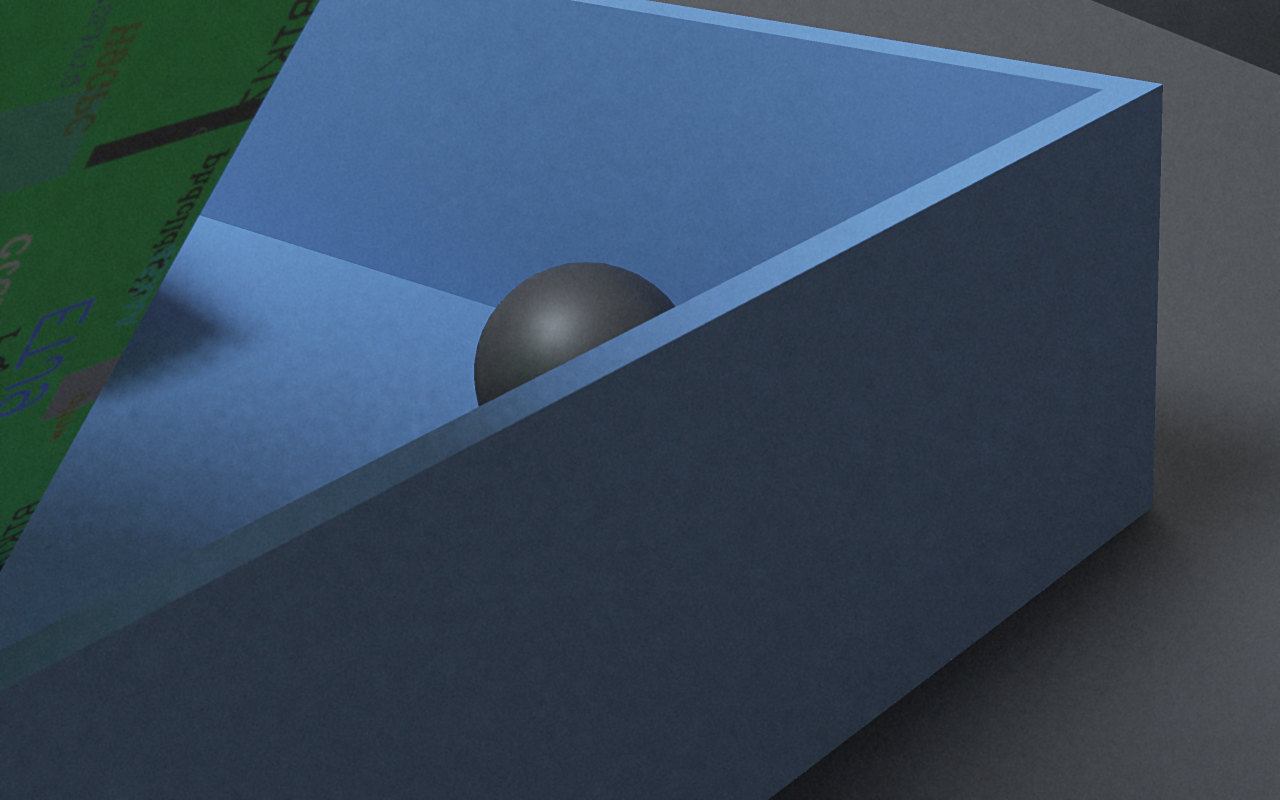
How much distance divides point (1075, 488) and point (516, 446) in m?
0.130

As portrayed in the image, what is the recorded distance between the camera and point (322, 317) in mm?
457

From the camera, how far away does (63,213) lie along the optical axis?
169 mm

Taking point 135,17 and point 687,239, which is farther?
point 687,239

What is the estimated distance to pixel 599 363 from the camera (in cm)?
24.9

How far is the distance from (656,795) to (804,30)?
0.502ft

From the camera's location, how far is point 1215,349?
41.2cm

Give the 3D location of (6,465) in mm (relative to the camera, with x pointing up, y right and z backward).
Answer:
(-6, -62, -205)

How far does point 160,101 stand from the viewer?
16.5 centimetres

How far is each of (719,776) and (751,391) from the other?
0.054m

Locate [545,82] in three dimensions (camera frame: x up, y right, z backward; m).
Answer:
(0.063, -0.019, -0.415)

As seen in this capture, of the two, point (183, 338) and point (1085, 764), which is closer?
point (1085, 764)

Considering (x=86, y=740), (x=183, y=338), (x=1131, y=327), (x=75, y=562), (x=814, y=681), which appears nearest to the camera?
(x=86, y=740)

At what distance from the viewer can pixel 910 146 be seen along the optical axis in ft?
1.169

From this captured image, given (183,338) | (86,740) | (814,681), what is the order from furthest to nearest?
(183,338) → (814,681) → (86,740)

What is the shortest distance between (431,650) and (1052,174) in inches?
4.99

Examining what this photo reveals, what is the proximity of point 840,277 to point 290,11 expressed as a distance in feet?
0.401

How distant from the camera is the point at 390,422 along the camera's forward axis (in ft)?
1.333

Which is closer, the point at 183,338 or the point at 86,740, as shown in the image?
the point at 86,740

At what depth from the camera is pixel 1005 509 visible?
1.055 ft

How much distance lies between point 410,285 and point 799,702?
0.665 feet

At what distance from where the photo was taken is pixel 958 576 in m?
0.316

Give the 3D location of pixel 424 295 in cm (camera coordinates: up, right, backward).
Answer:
(2.3, -4.8, -46.3)
